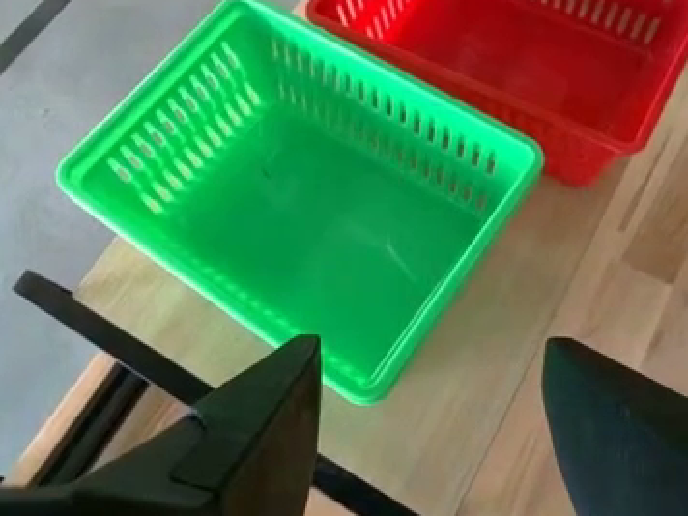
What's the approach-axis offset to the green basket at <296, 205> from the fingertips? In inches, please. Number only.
7

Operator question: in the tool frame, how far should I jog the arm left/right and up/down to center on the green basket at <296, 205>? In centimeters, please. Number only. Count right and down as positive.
-5, 2

